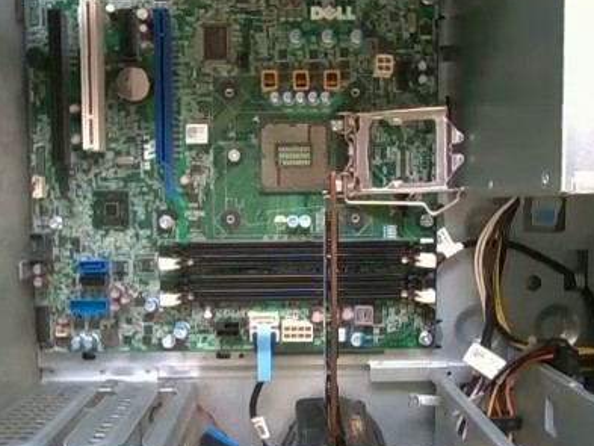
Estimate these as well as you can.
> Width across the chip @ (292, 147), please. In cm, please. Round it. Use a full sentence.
The chip @ (292, 147) has a width of 4 centimeters.
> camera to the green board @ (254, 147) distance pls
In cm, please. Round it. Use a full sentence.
The camera is separated from the green board @ (254, 147) by 36 centimeters.
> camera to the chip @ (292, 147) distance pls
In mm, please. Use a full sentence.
Measured from the camera, the chip @ (292, 147) is 356 millimeters away.
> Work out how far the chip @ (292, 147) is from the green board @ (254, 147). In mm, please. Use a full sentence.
The green board @ (254, 147) lies at a distance from the chip @ (292, 147) of about 23 millimeters.
